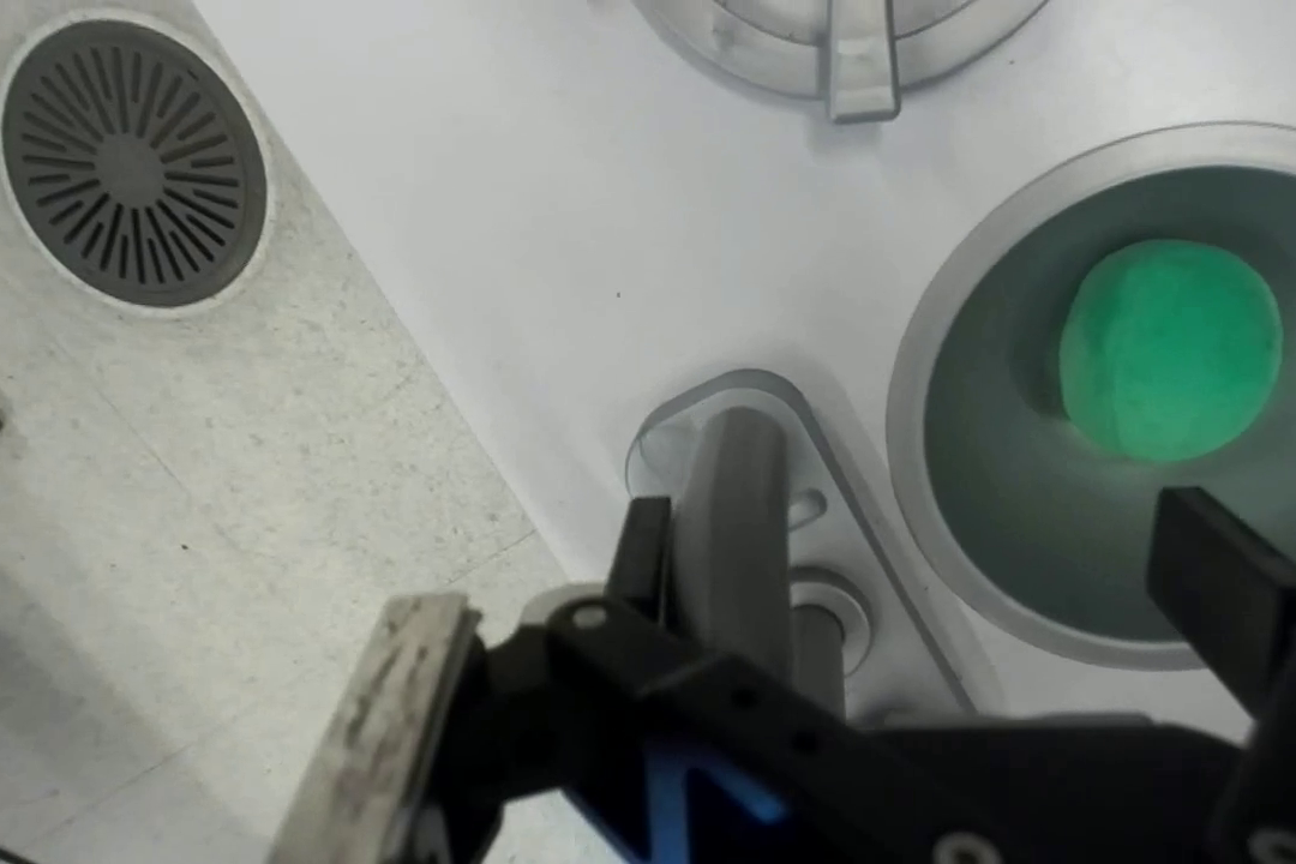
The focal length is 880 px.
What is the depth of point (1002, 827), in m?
0.072
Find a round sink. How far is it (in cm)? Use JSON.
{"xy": [910, 419], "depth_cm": 28.4}
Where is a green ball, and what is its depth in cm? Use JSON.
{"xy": [1174, 347], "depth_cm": 27.5}
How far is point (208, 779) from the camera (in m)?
1.192
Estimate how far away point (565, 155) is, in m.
0.274
